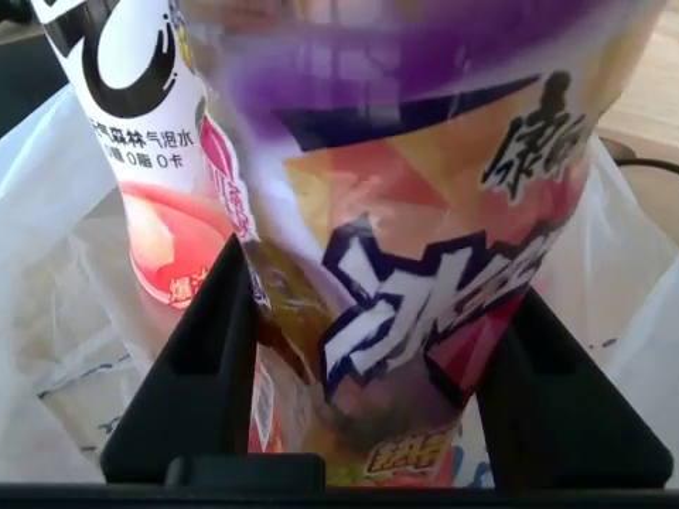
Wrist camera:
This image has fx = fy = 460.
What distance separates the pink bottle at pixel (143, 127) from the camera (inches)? 4.8
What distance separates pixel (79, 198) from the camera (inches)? 7.6
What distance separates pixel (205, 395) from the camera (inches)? 3.0
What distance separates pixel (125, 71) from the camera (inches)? 4.4
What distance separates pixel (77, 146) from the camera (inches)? 7.2
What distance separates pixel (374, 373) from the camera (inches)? 3.0
